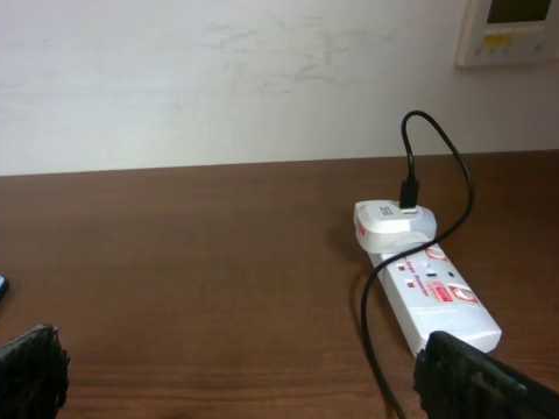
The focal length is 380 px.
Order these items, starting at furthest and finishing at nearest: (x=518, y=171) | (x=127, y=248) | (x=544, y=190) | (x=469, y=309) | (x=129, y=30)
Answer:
(x=518, y=171) → (x=544, y=190) → (x=129, y=30) → (x=127, y=248) → (x=469, y=309)

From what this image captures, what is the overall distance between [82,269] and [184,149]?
0.278 meters

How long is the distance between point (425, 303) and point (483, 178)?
13.36 inches

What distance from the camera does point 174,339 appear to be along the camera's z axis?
30.6 centimetres

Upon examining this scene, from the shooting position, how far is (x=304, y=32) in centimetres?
53.4

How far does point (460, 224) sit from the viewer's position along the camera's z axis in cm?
46.0

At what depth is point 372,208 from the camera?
0.376m

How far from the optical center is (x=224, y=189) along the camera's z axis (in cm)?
54.3

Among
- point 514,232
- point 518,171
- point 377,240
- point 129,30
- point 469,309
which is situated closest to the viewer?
point 469,309

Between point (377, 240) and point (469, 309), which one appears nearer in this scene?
point (469, 309)

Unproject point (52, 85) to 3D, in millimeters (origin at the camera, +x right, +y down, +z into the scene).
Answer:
(-337, -184, 529)

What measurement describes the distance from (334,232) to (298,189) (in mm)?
117

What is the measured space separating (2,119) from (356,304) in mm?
581

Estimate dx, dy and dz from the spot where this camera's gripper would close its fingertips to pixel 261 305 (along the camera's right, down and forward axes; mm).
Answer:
(-8, 52, 247)

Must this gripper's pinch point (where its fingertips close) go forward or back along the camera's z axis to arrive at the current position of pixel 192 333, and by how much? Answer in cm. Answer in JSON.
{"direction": "forward", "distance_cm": 21.7}

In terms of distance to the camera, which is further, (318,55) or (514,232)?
(318,55)

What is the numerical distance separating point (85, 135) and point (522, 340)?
0.602 metres

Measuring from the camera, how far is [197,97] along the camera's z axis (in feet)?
1.843

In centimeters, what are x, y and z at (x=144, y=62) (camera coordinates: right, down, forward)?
(-19.5, -21.3, 52.8)

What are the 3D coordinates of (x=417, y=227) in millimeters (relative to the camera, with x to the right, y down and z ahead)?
(126, 17, 363)

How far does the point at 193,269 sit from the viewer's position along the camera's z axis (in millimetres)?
383

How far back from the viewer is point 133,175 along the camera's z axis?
1.923 ft

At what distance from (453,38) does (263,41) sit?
0.896ft

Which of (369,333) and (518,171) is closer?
(369,333)

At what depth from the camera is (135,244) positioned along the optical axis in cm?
42.0

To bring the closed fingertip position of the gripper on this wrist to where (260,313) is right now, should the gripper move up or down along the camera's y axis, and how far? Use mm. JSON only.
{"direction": "down", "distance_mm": 57}

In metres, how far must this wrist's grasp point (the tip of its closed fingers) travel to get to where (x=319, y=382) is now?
0.206
